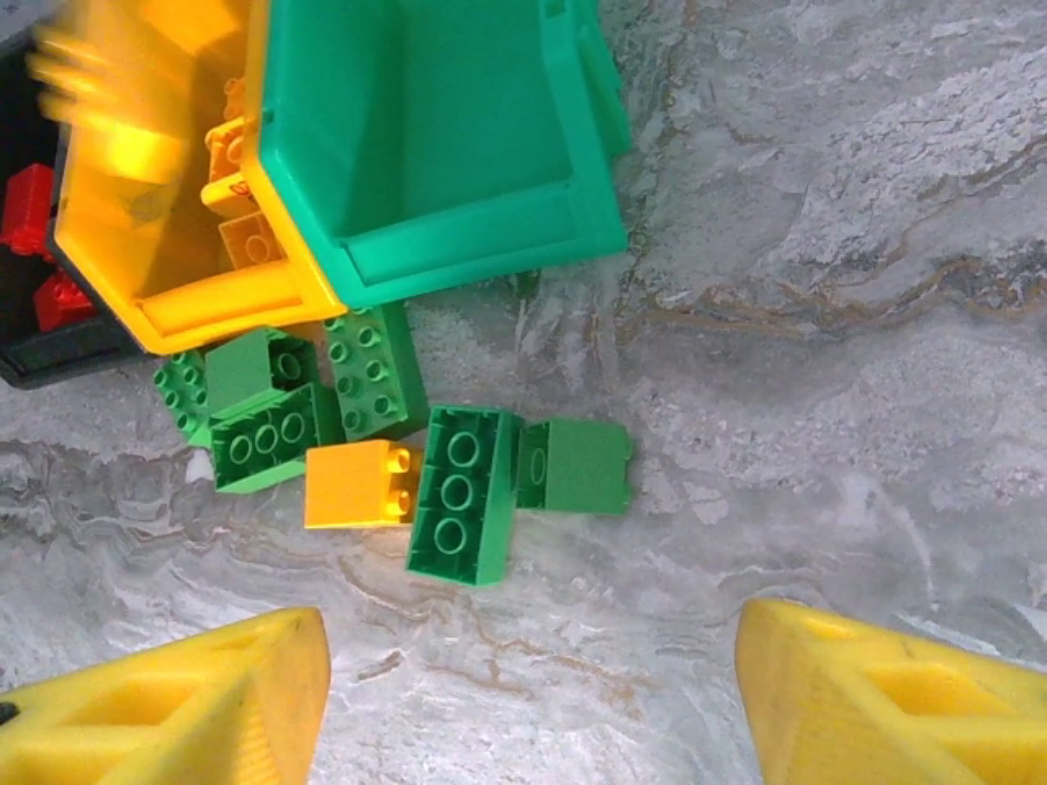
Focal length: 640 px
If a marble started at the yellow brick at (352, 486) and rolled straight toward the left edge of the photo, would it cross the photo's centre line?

no

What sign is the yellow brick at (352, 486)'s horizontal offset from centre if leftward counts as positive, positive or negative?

positive

